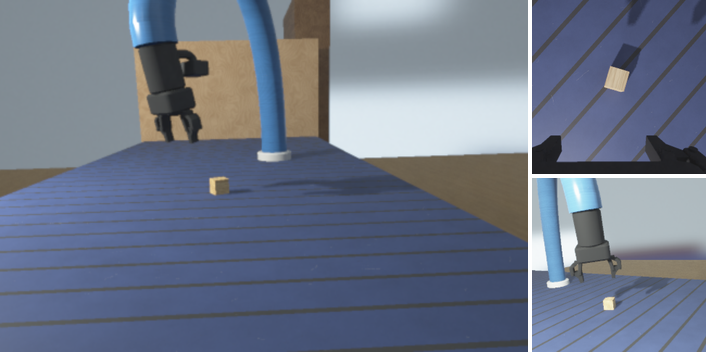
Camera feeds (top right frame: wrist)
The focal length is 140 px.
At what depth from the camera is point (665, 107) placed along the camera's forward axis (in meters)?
0.203

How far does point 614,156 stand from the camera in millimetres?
187

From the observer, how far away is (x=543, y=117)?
0.176 meters

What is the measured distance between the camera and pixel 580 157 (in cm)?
17.9

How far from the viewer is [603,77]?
0.193 metres

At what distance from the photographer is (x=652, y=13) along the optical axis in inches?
8.26

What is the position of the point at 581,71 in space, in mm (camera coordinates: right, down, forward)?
(-53, -20, 189)

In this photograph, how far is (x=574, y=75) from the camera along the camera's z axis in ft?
0.613

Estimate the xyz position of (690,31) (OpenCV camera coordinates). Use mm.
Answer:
(101, -79, 217)

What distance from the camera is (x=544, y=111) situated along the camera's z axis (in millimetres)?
177

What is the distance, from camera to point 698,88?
21.2 cm
